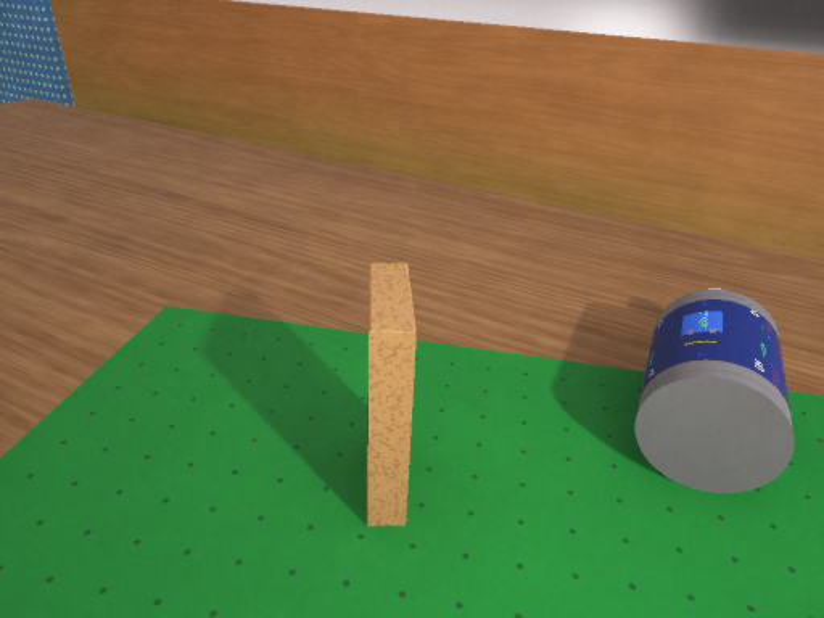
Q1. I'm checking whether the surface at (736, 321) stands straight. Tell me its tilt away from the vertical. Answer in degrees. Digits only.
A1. 86

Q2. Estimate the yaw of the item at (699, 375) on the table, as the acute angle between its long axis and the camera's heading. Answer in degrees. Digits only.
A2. 23

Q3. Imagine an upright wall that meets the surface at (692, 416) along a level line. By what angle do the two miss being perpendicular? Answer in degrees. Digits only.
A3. 90

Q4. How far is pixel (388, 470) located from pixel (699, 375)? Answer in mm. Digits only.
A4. 147

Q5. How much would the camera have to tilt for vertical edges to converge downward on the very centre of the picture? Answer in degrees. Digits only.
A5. 60

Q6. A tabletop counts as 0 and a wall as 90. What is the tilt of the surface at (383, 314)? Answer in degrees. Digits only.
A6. 0

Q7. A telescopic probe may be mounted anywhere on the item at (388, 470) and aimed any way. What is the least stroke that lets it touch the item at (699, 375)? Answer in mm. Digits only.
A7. 114

